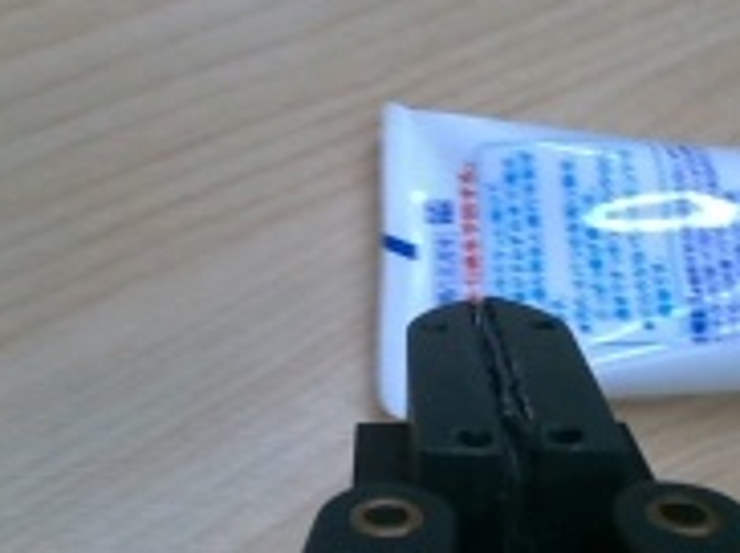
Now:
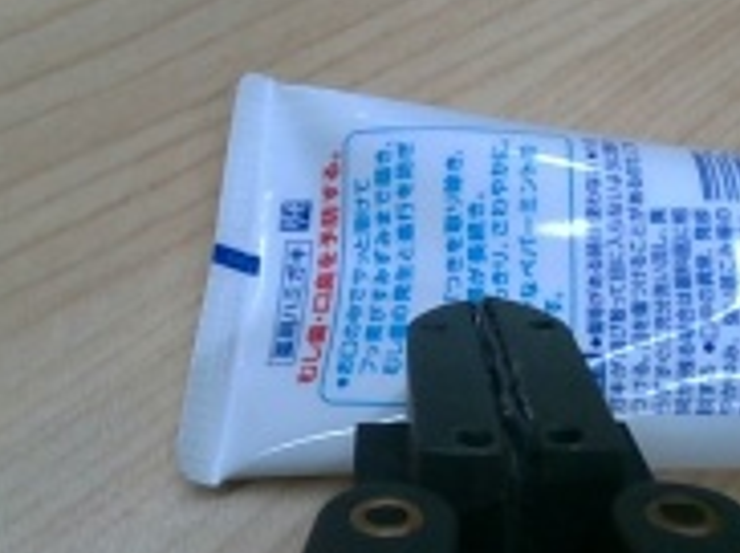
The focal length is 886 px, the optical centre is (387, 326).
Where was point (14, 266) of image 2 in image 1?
[228, 192]
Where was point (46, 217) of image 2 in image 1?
[251, 159]
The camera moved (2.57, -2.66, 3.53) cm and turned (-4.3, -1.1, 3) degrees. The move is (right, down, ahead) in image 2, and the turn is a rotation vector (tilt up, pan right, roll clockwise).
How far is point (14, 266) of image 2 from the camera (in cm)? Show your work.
Same point in image 1: (228, 192)
Lens distortion: small
Without the rotation = (228, 192) rotated by (4.3, 1.1, -3) degrees = (235, 132)
Shift in x = 235 − 14 = 221 px
Pixels from centre = 235 − 387 = -152 px
Depth = (focal length × move right − pixels from centre × move ahead) ÷ shift = (886 × 2.57 − (-152) × 3.53) ÷ 221 = (2277.02 − (-536.56)) ÷ 221 = 2813.58 ÷ 221 = 12.7 cm
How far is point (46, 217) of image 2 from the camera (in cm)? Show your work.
Same point in image 1: (251, 159)
Lens distortion: small
Without the rotation = (251, 159) rotated by (4.3, 1.1, -3) degrees = (256, 97)
Shift in x = 256 − 46 = 210 px
Pixels from centre = 256 − 387 = -131 px
Depth = (focal length × move right − pixels from centre × move ahead) ÷ shift = (886 × 2.57 − (-131) × 3.53) ÷ 210 = (2277.02 − (-462.43)) ÷ 210 = 2739.45 ÷ 210 = 13.0 cm
